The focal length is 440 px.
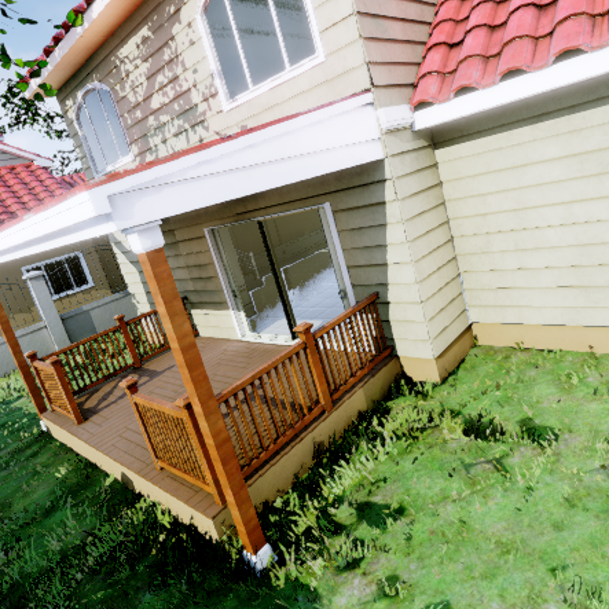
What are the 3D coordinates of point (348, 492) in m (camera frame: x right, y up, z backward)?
(0.42, -1.72, -4.23)

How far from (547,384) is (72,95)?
33.4 feet

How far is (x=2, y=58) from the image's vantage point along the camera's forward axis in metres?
3.80

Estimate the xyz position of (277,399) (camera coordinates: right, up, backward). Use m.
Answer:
(-0.26, -0.91, -4.46)

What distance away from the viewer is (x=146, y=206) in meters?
2.92

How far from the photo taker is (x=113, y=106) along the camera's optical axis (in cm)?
831

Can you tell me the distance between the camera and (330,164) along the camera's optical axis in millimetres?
4153

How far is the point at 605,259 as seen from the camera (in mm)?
4646

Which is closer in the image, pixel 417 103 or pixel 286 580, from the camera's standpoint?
pixel 286 580

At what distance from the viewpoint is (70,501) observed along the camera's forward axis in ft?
17.9

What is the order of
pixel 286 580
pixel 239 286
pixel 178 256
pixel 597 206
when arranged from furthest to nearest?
pixel 239 286 → pixel 178 256 → pixel 597 206 → pixel 286 580

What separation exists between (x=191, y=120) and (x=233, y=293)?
300 centimetres

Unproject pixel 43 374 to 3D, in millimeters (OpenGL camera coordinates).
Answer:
(-4019, -1041, -7139)

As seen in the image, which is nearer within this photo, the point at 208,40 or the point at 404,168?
the point at 404,168

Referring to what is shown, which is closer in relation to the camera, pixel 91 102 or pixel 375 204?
pixel 375 204

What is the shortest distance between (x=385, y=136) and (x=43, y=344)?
11.7 m

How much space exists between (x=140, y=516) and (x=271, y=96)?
5.04 m

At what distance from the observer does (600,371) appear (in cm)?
478

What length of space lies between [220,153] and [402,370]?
3.82 m

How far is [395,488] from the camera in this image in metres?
4.09

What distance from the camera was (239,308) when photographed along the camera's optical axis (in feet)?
26.5

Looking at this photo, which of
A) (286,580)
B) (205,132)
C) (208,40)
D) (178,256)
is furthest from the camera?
(178,256)

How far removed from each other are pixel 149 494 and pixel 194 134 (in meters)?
5.10
